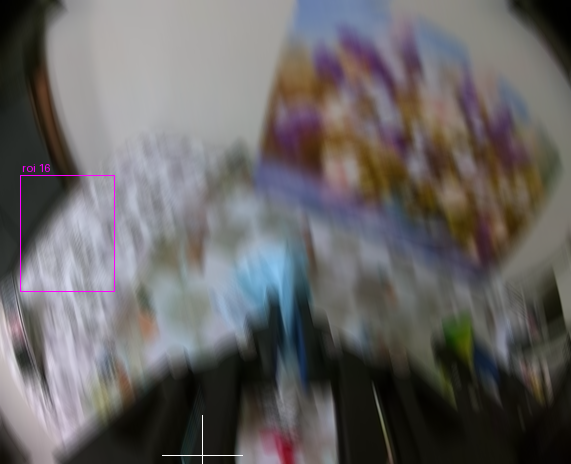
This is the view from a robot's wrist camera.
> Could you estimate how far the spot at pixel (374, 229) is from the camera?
399 mm
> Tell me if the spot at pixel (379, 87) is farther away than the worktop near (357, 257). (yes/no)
No
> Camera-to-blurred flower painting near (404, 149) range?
299 mm
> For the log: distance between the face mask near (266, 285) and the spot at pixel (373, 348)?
244 mm
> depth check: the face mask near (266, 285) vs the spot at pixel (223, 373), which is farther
The face mask near (266, 285)
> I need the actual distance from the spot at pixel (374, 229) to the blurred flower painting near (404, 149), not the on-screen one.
164 mm
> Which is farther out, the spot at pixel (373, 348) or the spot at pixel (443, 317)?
The spot at pixel (443, 317)
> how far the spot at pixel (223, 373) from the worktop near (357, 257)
344 mm
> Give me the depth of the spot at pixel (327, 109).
301 mm
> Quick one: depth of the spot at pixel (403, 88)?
243 mm
